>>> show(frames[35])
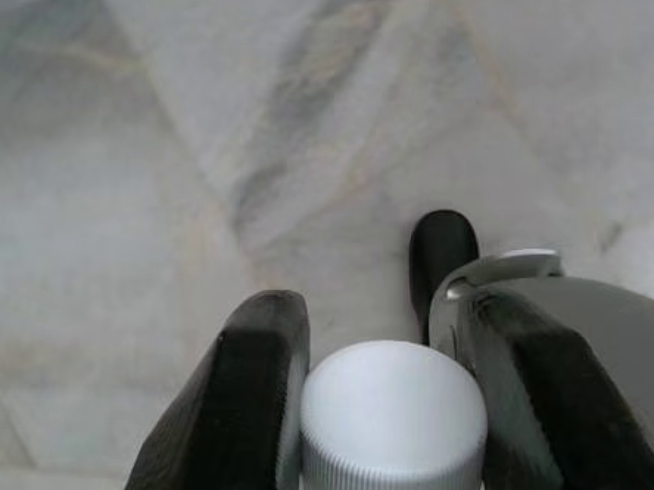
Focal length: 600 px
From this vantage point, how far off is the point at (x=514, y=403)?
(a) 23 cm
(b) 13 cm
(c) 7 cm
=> c
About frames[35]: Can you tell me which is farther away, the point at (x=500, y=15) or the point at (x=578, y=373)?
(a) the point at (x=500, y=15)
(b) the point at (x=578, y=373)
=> a
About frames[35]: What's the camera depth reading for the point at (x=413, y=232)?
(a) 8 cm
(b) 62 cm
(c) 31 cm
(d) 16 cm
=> b
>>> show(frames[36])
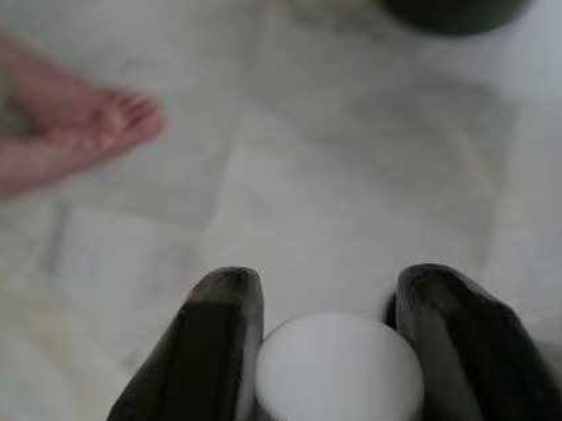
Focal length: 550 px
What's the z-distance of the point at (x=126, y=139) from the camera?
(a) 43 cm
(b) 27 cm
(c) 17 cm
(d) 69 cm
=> d
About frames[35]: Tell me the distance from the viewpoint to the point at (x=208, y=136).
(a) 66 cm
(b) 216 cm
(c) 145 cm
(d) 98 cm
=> a
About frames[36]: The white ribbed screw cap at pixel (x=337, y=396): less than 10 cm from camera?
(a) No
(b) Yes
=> b
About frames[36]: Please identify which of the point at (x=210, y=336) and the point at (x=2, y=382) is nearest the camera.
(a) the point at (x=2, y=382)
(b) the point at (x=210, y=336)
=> b
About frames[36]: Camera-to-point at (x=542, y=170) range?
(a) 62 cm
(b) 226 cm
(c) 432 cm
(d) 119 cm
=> a
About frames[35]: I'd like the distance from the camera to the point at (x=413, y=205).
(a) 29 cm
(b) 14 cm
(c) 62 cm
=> c
